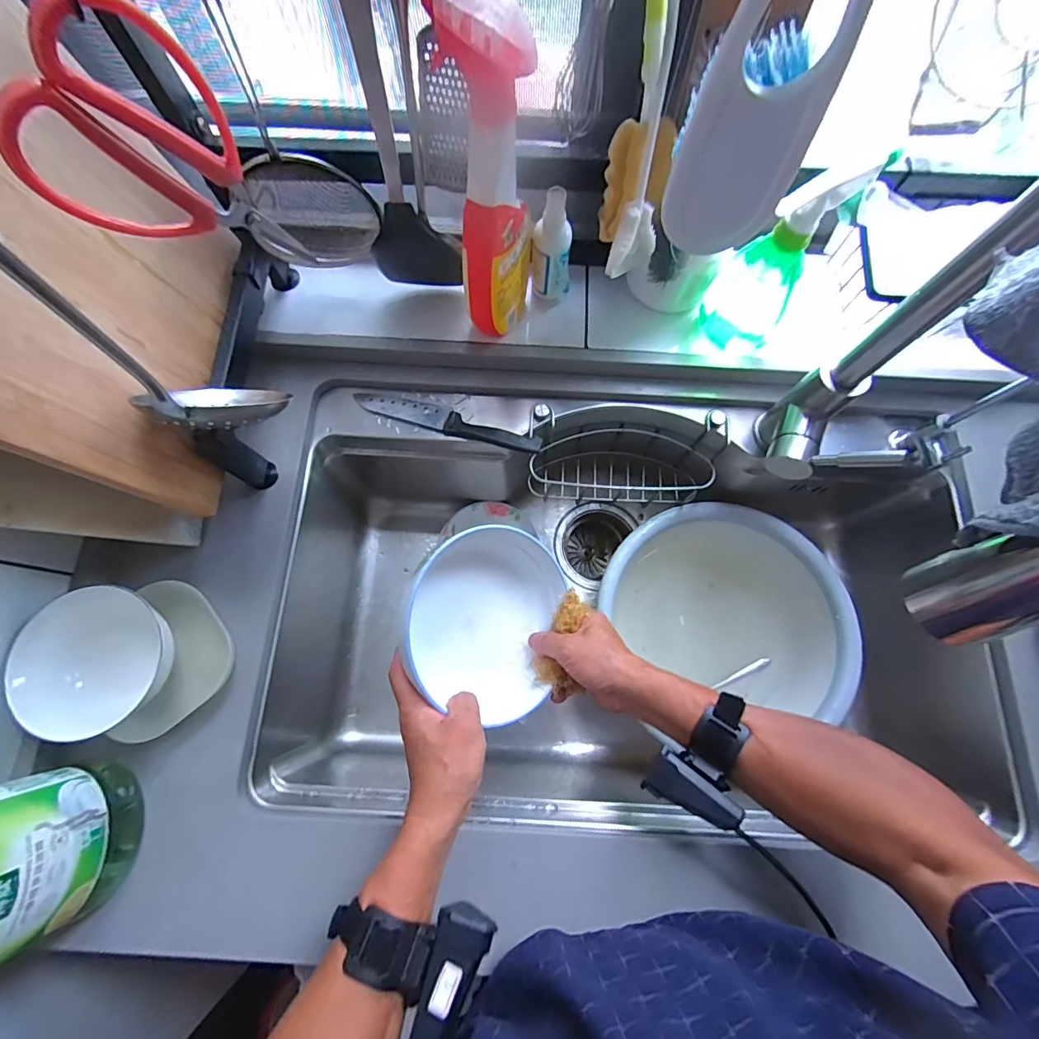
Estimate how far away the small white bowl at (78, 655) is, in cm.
42.9
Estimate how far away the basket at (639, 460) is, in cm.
60.9
